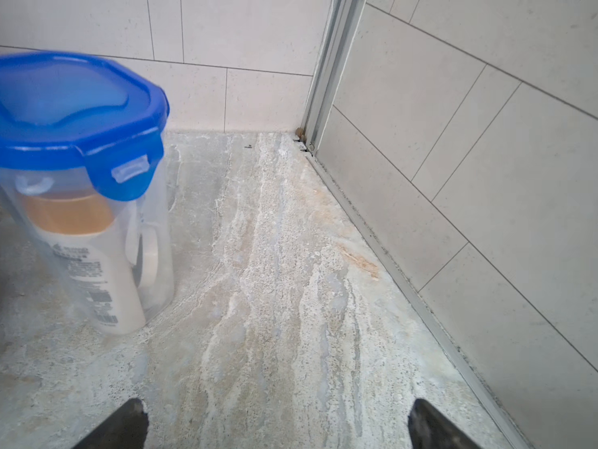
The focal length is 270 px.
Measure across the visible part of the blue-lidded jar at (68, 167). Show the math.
True size: about 8.5 cm
Opposite edges: (15, 220), (154, 84)
Size in pixels = sqrt((154 - 15)^2 + (220 - 84)^2) = 194 px
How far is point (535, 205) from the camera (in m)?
0.228
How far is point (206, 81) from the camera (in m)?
0.392
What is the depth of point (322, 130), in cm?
47.7
